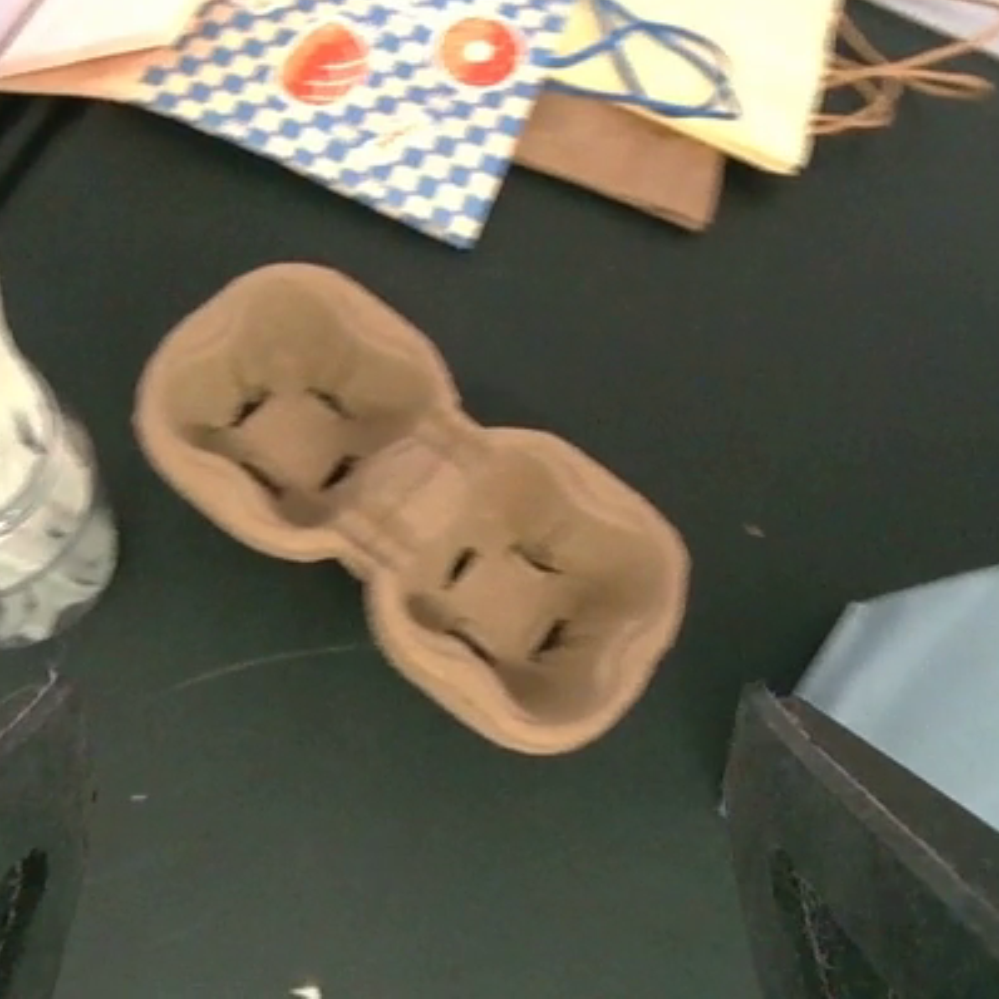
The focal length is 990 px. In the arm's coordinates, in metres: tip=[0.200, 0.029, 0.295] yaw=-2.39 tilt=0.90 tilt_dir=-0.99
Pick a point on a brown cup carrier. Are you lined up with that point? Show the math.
Brown cup carrier: pixel (299, 415)
Spot straight below the gripper: (257, 826)
Offset right in the picture: about 0.006 m
Offset up in the picture: about 0.157 m
Picture right, in the arm's axes = (cos(yaw), sin(yaw)) = (cos(-2.39), sin(-2.39)) = (-0.731, -0.683)
Picture up, in the arm's axes = (-sin(yaw), cos(yaw)) = (0.683, -0.731)
Move = offset right * picture right + offset up * picture up = 0.006 * (-0.731, -0.683) + 0.157 * (0.683, -0.731) = (0.103, -0.119) m
Goal = tip + move = (0.200, 0.029) + (0.103, -0.119) = (0.303, -0.090) m
Distance to move = sqrt(0.103^2 + (-0.119)^2) = 0.157 m
Lined up (within 0.02 m)? 0.157 >= 0.02, so no
